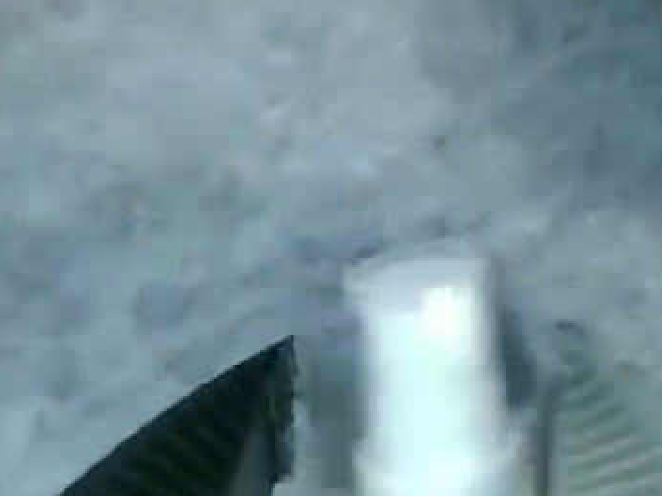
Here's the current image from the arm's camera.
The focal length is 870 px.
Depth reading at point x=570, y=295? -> About 11.7 cm from the camera.
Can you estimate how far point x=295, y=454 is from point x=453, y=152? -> It's about 5.1 cm.
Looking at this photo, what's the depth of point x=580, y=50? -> Approximately 10.6 cm.
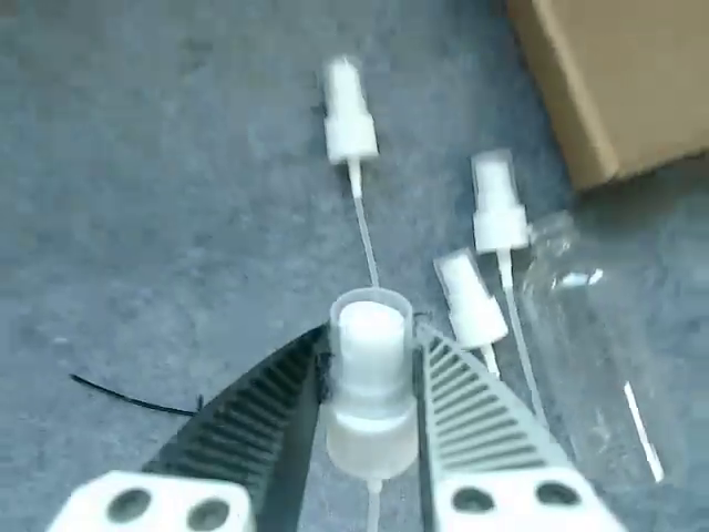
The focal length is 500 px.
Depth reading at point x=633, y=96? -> About 21.8 cm from the camera.
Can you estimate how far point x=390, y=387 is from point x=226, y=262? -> It's about 15.1 cm.
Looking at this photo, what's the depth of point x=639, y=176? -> Approximately 22.0 cm.
